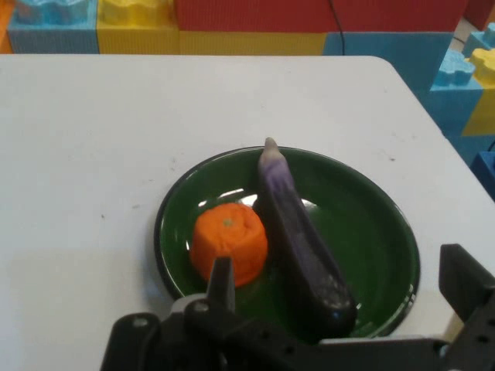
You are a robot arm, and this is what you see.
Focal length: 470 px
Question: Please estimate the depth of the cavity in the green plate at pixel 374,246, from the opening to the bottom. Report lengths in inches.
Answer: 1

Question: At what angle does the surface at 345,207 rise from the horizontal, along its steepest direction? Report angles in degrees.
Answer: 39

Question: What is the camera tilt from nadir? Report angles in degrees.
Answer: 45

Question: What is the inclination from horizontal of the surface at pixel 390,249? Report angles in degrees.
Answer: 54

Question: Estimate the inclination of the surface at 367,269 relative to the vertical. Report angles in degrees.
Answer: 73

